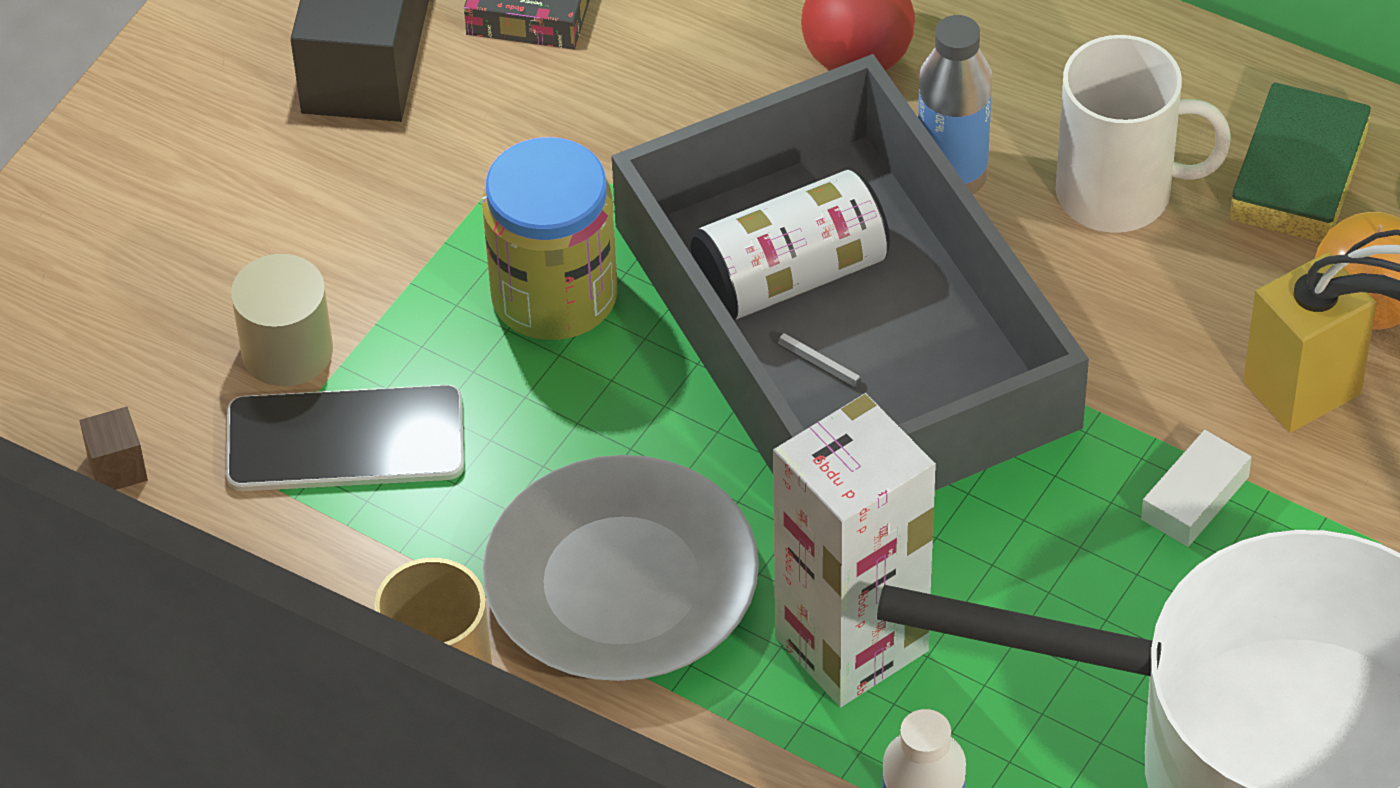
<question>Tell me how far into the scene the bottle located at (958,98) sits, measured from the camera. Answer in m. Tell me briefly.</question>
<answer>Approximately 2.86 m.</answer>
<question>Could you estimate how far the plate located at (620,567) is from the camera? Answer in m. Tell me briefly.</question>
<answer>About 2.75 m.</answer>
<question>Quick one: depth of point (1080,732)? Answer in m. Tell me briefly.</question>
<answer>That's 2.67 m.</answer>
<question>From this vantage point, how far off is the mug located at (1125,133)? Answer in m. Tell me briefly.</question>
<answer>2.84 m from the camera.</answer>
<question>What's the range from the camera to the block located at (1196,488)? Answer in m. Tell me briefly.</question>
<answer>Roughly 2.76 m from the viewpoint.</answer>
<question>Please tell me the depth of point (953,263) as seen from the camera. Answer in m. Tell me briefly.</question>
<answer>Estimated at 2.90 m.</answer>
<question>how far between the block located at (1196,488) and the plate located at (620,567)
Answer in m. Tell me briefly.</question>
<answer>I'd say 0.38 m.</answer>
<question>Tell me the distance between the camera and point (940,265). Answer in m. Tell me briefly.</question>
<answer>Estimated at 2.90 m.</answer>
